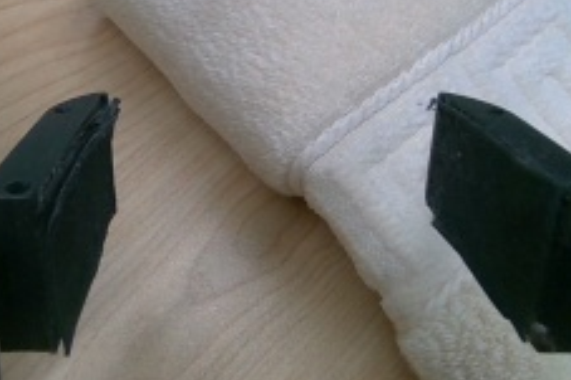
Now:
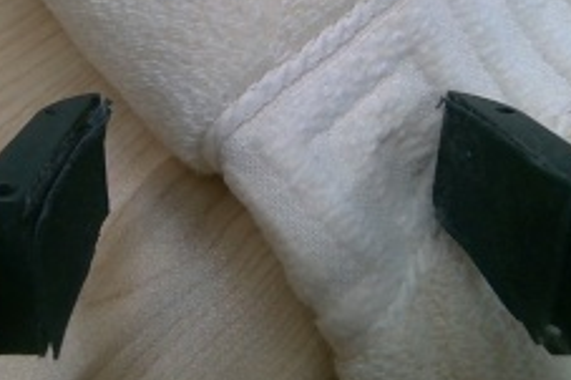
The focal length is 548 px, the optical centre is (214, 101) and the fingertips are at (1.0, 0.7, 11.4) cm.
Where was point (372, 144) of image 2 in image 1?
[418, 173]
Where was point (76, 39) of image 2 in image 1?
[187, 96]
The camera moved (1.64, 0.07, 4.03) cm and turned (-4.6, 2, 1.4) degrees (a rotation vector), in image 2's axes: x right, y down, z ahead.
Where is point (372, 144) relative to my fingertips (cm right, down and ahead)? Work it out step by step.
Match in image 1: (418, 173)
Lens distortion: small, but there's too little parallax to triangulate reliably
Depth ≈ 9.0 cm
Right of the camera = (x - centre x) · depth / focal length = (372 - 214) · 9.0 / 548 = 2.6 cm
Down from the camera = (y - centre y) · depth / focal length = (144 - 101) · 9.0 / 548 = 0.7 cm
Offset = (right, down, depth) - fingertips = (2.6, 0.7, 9.0) - (1.0, 0.7, 11.4) = (1.6, 0.0, -2.4) cm
Between the fingers? yes
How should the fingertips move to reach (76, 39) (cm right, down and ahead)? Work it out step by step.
Match in image 1: (187, 96)
Lens distortion: small
With the camera's turn undone = (187, 96) rotated by (4.6, -2, -1.4) degrees = (167, 53)
Shift in x = 167 - 76 = 91 px
Pixels from centre = 167 - 214 = -47 px
Depth = (focal length · move right - pixels from centre · move ahead) / shift = (548 · 1.64 - (-47) · 4.03) / 91 = (898.72 - (-189.41)) / 91 = 1088.13 / 91 = 12.0 cm
Right of the camera = (x - centre x) · depth / focal length = (76 - 214) · 12.0 / 548 = -3.0 cm
Down from the camera = (y - centre y) · depth / focal length = (39 - 101) · 12.0 / 548 = -1.4 cm
Offset = (right, down, depth) - fingertips = (-3.0, -1.4, 12.0) - (1.0, 0.7, 11.4) = (-4.0, -2.1, 0.6) cm
Between the fingers? no
